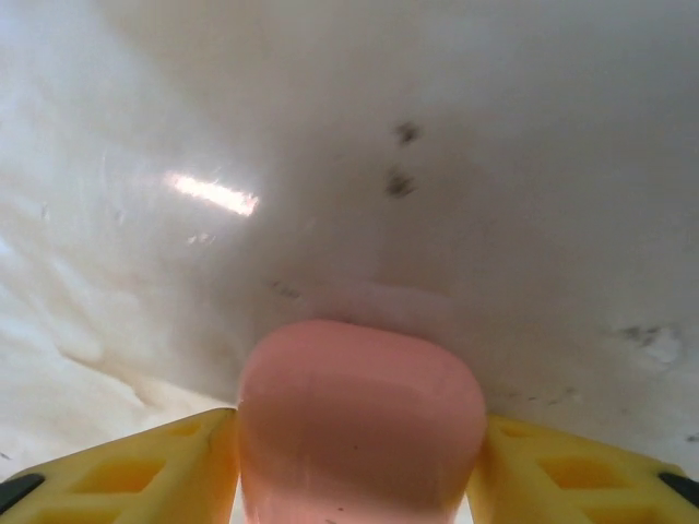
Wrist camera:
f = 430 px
Determine whether the coral-red charging case near (362, 420) is positioned at a distance of less than 20 centimeters from the camera.

Yes

what depth is the surface at (649, 423) at
No need to be exact. Use a full sentence.

The photo places the surface at (649, 423) at a depth of 8 centimeters.

How far is the surface at (649, 423) from the coral-red charging case near (362, 420)? No need to be exact. Use a full sentence.

A straight line from the surface at (649, 423) to the coral-red charging case near (362, 420) would be 6 centimeters long.

depth of the surface at (285, 377)
No need to be exact. Use a full sentence.

Judging by eye, the surface at (285, 377) is 8 centimeters from the camera.

